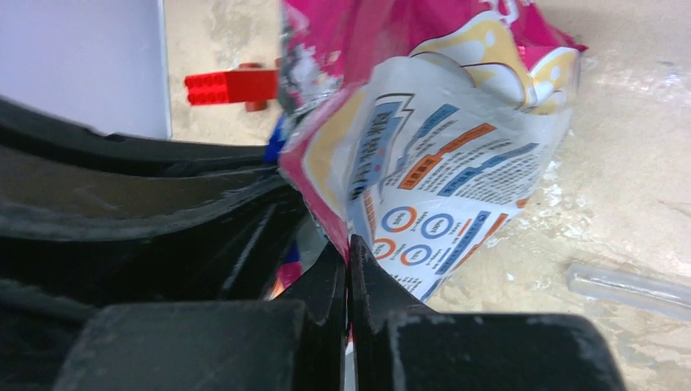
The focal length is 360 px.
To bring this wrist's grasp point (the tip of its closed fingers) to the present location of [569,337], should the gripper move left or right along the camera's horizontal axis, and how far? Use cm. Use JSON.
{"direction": "right", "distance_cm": 2.2}

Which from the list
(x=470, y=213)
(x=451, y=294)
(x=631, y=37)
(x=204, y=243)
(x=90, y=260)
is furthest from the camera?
(x=451, y=294)

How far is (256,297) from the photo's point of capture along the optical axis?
122 millimetres

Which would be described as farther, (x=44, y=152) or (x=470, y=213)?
(x=470, y=213)

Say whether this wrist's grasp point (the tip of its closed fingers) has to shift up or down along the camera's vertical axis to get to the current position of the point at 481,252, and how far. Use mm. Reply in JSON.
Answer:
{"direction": "down", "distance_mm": 32}

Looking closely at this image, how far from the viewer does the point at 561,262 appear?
1.172 feet

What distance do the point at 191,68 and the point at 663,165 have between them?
59.6cm

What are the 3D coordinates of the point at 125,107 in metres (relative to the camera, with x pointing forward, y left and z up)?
(0.598, 0.388, 0.158)

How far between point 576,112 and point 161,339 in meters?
0.365

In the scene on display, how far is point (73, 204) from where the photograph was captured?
0.194 feet

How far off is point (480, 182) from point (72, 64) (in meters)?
0.599

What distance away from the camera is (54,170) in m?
0.063

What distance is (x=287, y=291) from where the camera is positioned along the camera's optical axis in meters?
0.088

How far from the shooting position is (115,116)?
59.0cm

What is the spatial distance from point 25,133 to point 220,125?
1.702ft

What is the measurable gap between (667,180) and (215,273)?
361 millimetres

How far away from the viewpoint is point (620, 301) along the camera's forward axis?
0.341 meters

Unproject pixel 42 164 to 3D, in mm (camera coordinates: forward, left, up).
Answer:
(62, 55, 6)

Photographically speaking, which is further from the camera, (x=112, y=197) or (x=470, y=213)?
(x=470, y=213)

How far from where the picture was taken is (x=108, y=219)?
62 millimetres

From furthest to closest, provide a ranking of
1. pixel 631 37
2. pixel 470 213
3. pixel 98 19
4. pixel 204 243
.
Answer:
1. pixel 98 19
2. pixel 631 37
3. pixel 470 213
4. pixel 204 243

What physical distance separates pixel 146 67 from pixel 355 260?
0.655m

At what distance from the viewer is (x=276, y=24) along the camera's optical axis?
0.440 m

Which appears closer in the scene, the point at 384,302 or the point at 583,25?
the point at 384,302

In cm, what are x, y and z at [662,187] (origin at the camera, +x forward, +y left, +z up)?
(29.7, -26.4, 1.1)

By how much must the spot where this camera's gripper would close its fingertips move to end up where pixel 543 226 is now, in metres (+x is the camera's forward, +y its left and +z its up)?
(0.207, -0.196, 0.000)

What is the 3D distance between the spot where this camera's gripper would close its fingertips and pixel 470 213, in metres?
0.134
